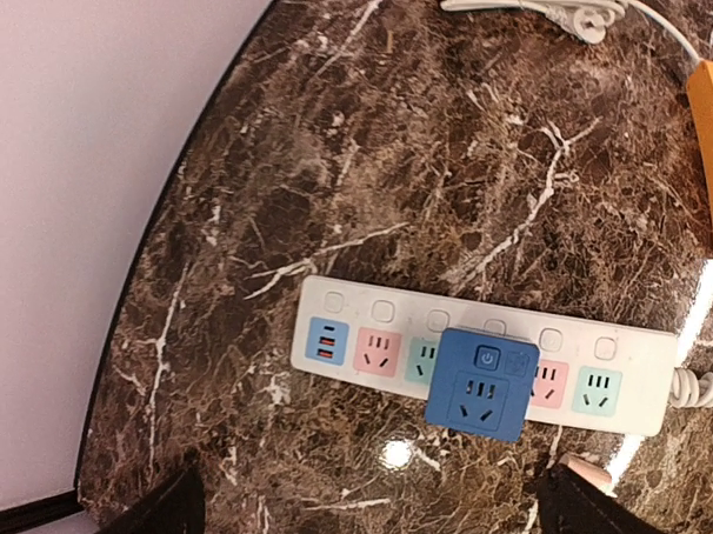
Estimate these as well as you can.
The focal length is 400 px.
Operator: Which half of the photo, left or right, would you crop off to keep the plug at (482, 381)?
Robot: Left.
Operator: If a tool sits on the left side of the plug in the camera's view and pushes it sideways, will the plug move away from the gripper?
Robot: Yes.
